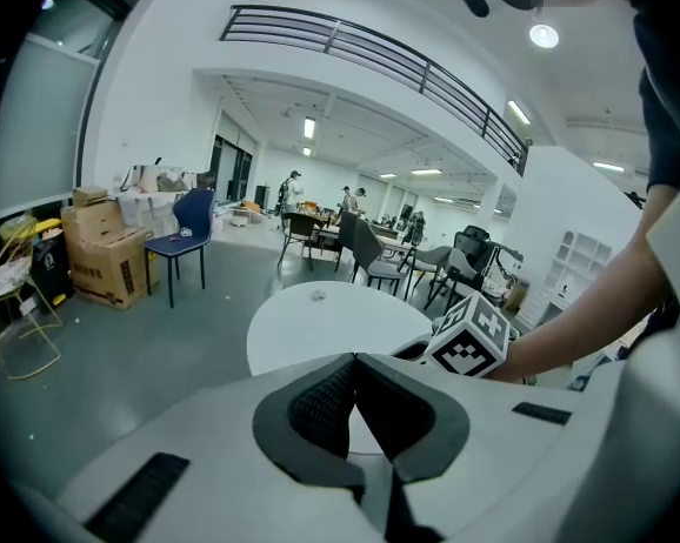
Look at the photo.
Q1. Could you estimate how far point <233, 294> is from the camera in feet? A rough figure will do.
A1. Approximately 5 feet

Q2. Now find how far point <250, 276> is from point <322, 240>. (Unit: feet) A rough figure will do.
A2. Approximately 5 feet

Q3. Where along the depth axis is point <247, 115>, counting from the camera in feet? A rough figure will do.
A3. Approximately 11 feet

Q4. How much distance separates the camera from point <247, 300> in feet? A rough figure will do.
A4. Approximately 5 feet

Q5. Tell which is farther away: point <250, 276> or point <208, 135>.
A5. Point <208, 135>

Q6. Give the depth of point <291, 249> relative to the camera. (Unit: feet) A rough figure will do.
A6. Approximately 9 feet

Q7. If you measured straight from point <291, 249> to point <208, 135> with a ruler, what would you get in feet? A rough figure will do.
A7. Approximately 9 feet

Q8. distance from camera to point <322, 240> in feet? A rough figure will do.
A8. Approximately 9 feet

